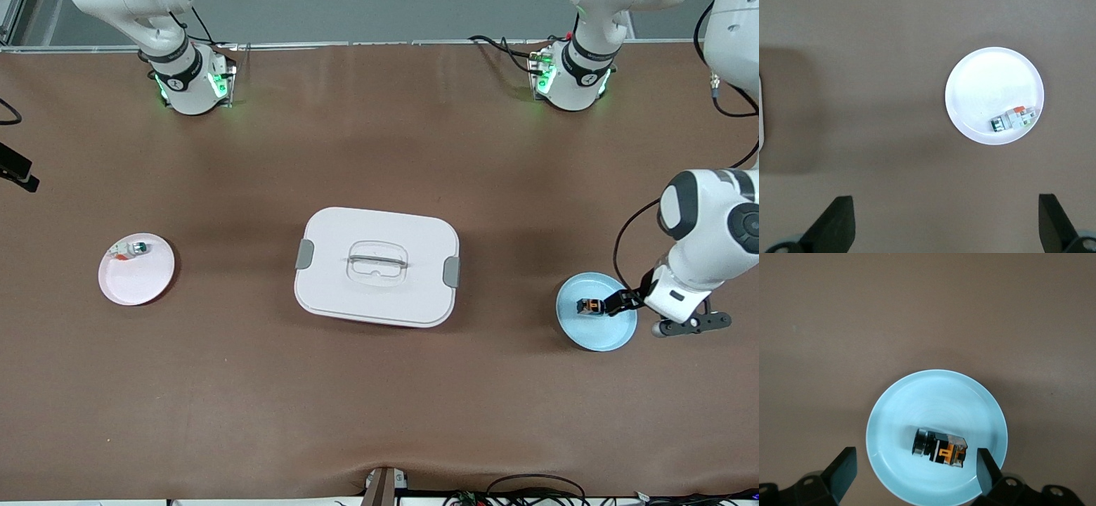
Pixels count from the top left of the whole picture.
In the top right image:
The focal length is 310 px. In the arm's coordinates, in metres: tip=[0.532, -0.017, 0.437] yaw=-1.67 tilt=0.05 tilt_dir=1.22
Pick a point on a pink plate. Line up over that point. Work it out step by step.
Pink plate: at (982, 81)
Spot straight below the gripper: (971, 93)
Offset right in the image ≈ 0.022 m
Offset up in the image ≈ 0.023 m
Image right, in the arm's axes = (cos(yaw), sin(yaw)) = (cos(-1.67), sin(-1.67)) = (-0.099, -0.995)
Image up, in the arm's axes = (-sin(yaw), cos(yaw)) = (0.995, -0.099)
Move = offset right * image right + offset up * image up = 0.022 * (-0.099, -0.995) + 0.023 * (0.995, -0.099) = (0.021, -0.024) m
New position = tip + move = (0.532, -0.017) + (0.021, -0.024) = (0.553, -0.041) m
Distance to move = sqrt(0.021^2 + (-0.024)^2) = 0.032 m
Already lined up (within 0.02 m)? 0.032 >= 0.02, so no
